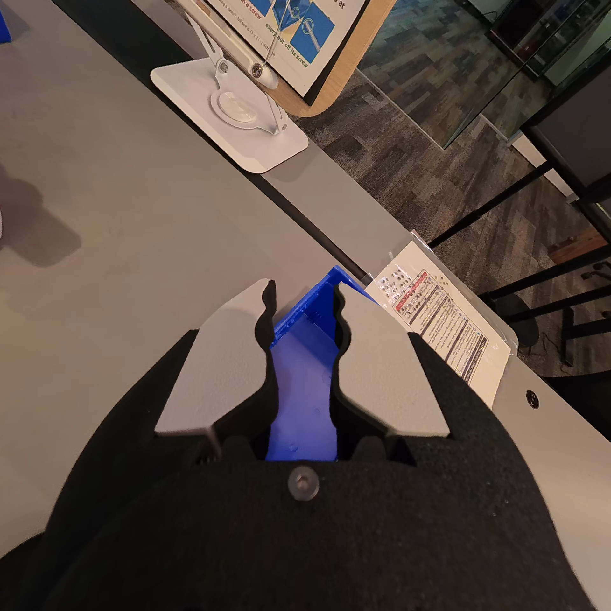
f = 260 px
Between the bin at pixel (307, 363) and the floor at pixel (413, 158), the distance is 225.5 centimetres.
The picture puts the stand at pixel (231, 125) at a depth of 41.1 centimetres.
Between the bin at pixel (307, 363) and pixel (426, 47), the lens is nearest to the bin at pixel (307, 363).
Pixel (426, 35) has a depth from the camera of 323.6 centimetres.
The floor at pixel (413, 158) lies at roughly 201.5 centimetres from the camera.
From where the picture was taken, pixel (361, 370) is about 7.7 centimetres away.
